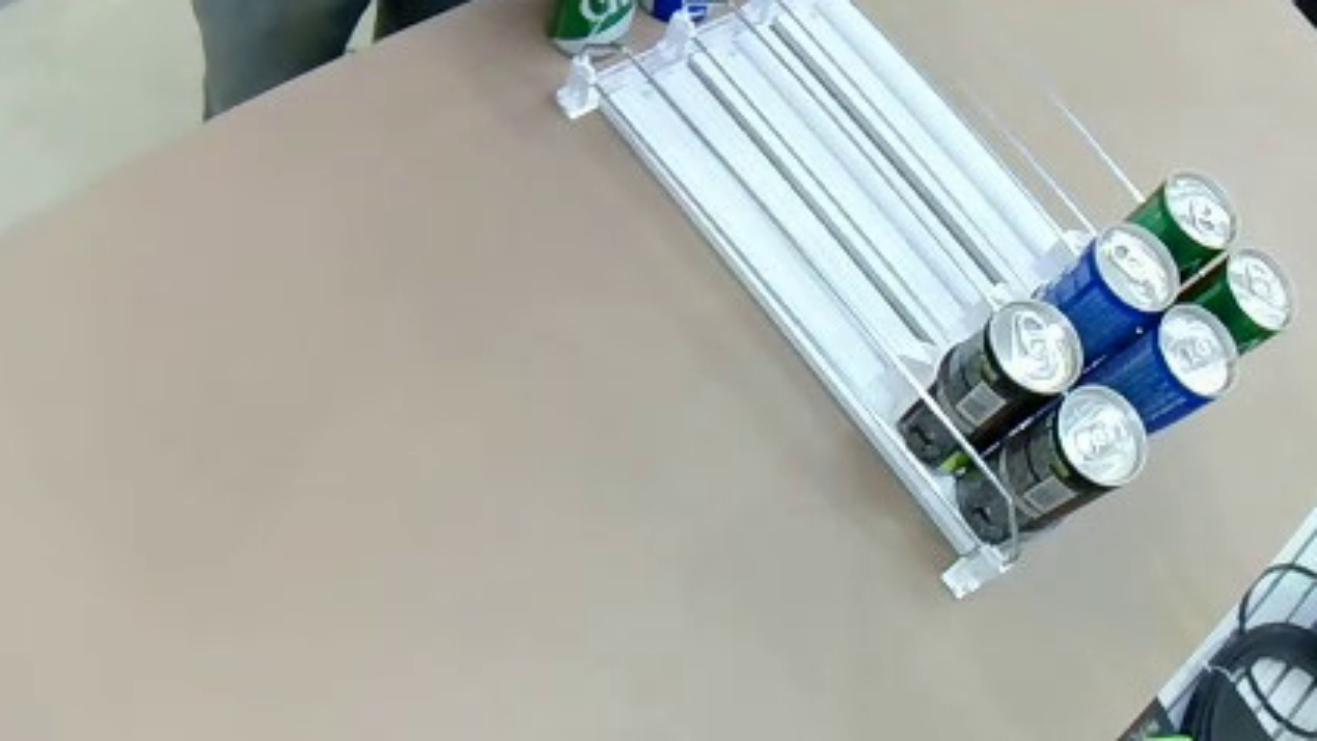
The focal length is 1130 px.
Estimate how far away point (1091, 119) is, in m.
0.781
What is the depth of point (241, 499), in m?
0.529
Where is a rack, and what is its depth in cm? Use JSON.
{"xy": [867, 191], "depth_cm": 69.0}
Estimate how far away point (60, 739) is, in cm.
46.7
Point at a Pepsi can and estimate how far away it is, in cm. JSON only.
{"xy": [1178, 368], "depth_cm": 54.1}
